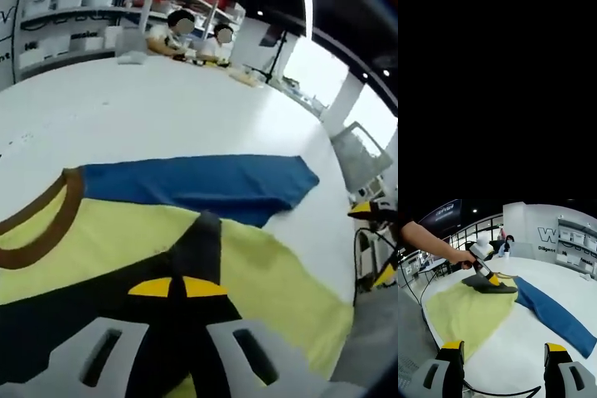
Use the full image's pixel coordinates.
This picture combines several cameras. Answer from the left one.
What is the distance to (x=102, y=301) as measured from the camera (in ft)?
0.323

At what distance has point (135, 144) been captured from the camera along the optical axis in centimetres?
21.8

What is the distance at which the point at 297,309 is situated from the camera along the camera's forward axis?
14.4 centimetres

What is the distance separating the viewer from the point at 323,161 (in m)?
0.457

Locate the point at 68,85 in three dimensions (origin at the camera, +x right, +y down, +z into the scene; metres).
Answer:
(-0.346, -0.320, 0.307)

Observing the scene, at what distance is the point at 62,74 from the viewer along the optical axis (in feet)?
1.185

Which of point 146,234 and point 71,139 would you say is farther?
point 71,139

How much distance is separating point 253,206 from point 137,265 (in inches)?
5.86

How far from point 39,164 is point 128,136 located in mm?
131

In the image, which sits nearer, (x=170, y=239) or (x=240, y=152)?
(x=170, y=239)

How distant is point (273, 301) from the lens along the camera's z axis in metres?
0.144

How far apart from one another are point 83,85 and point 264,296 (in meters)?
0.564

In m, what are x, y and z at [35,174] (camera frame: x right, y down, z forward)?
(-0.190, -0.031, 0.139)

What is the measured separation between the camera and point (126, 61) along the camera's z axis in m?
0.541

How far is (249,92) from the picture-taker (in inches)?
27.08

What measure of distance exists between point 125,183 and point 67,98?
1.006ft

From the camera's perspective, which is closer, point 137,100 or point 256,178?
point 256,178
